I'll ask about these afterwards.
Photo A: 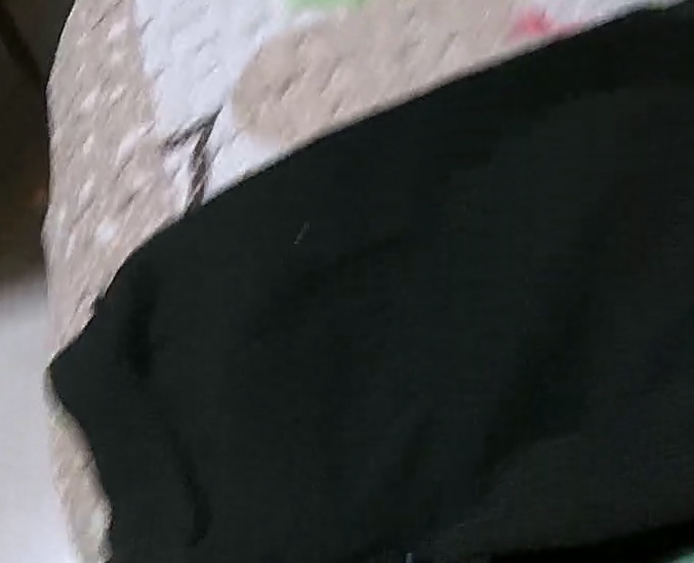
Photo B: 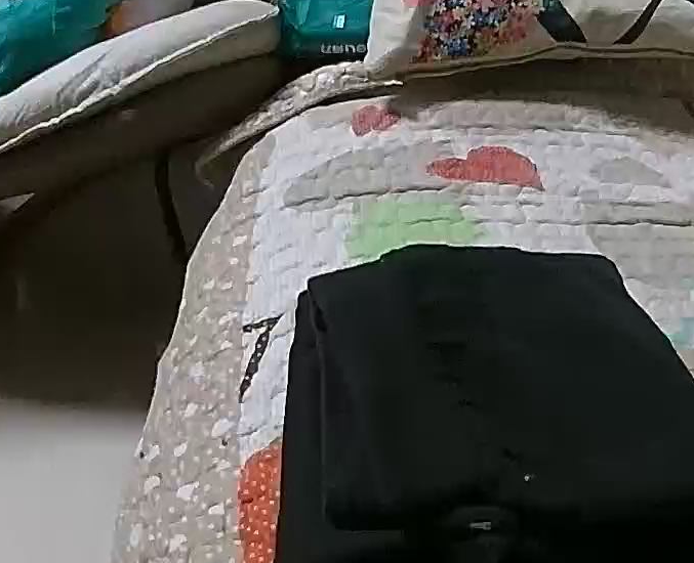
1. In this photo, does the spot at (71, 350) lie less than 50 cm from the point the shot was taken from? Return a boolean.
false
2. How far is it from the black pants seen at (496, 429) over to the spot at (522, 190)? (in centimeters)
29.3 cm
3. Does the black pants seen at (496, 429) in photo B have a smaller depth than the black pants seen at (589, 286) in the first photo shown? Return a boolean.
false
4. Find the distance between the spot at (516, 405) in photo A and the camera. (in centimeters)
14.5 cm
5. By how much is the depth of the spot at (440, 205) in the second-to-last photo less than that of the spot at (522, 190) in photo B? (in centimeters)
28.8 cm
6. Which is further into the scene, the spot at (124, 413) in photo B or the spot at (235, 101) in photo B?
the spot at (124, 413) in photo B
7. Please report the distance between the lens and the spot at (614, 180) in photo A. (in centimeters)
18.1 cm
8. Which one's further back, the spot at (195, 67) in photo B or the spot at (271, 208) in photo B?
the spot at (195, 67) in photo B
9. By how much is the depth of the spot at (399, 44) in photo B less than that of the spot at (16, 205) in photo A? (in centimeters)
12.9 cm
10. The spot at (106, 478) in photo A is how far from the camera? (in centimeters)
14.6 cm
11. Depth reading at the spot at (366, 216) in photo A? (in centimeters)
17.6 cm
